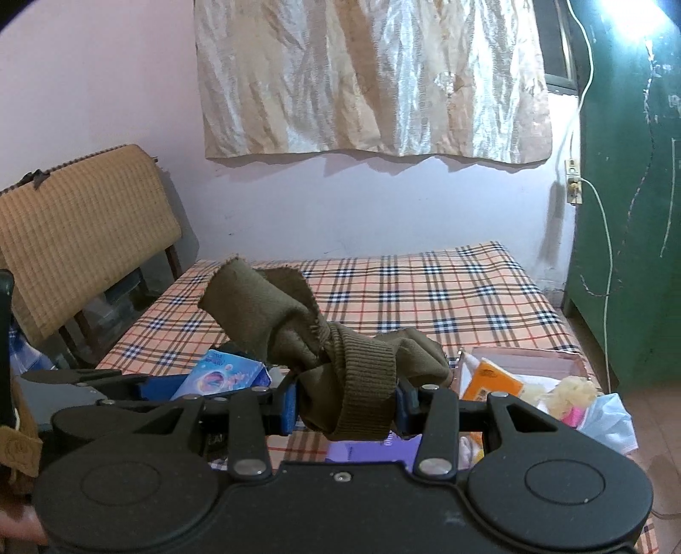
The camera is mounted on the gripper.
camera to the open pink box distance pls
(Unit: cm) ~39.9 cm
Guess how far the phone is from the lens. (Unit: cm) I can't spot any phone.
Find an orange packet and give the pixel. (494,379)
